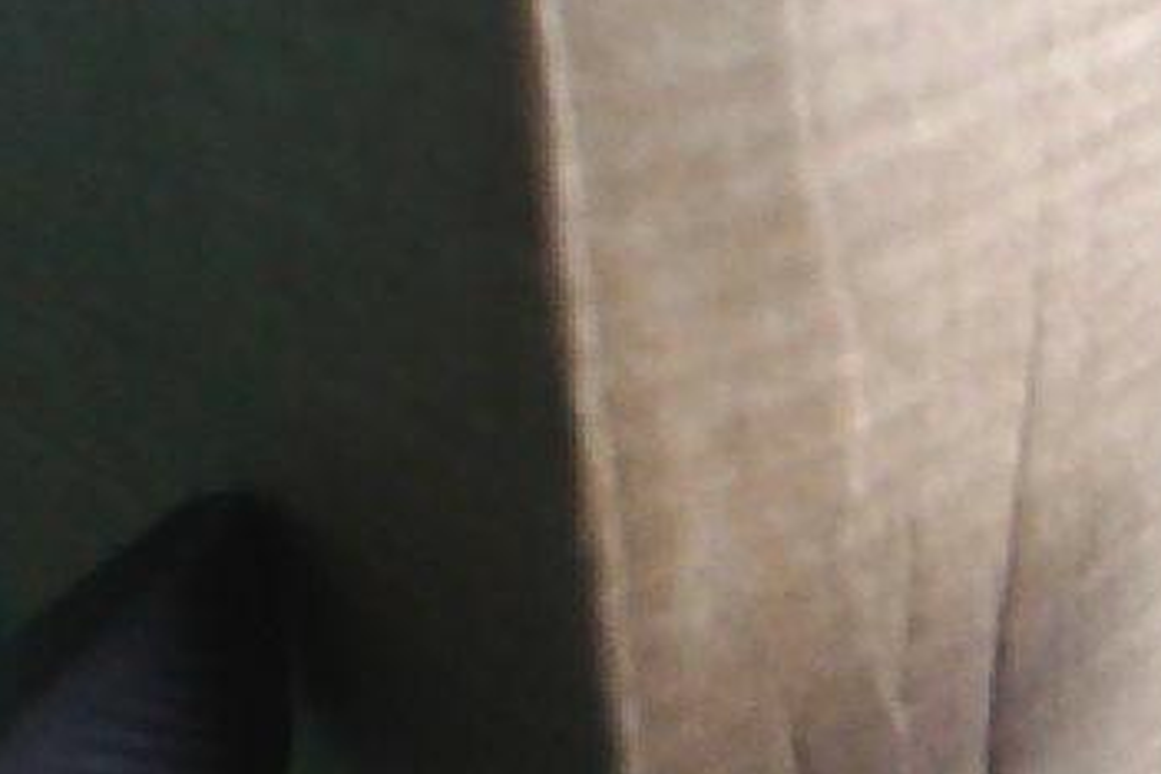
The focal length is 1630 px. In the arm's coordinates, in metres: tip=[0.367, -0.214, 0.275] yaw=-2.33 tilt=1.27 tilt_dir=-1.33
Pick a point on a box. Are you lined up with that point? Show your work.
Box: at (984, 117)
Spot straight below the gripper: (791, 596)
Gap right in the picture ≈ -0.014 m (measured parallel to the ground, though from here the point appears right of the landing spot)
Gap up in the picture ≈ 0.025 m
Picture right, in the arm's axes = (cos(yaw), sin(yaw)) = (cos(-2.33), sin(-2.33)) = (-0.688, -0.725)
Picture up, in the arm's axes = (-sin(yaw), cos(yaw)) = (0.725, -0.688)
Move = gap right × picture right + gap up × picture up = -0.014 × (-0.688, -0.725) + 0.025 × (0.725, -0.688) = (0.028, -0.007) m
Goal = tip + move = (0.367, -0.214) + (0.028, -0.007) = (0.395, -0.221) m
Distance to move = √(0.028² + (-0.007)²) = 0.029 m
Lined up (within 0.02 m)? 0.029 ≥ 0.02, so no
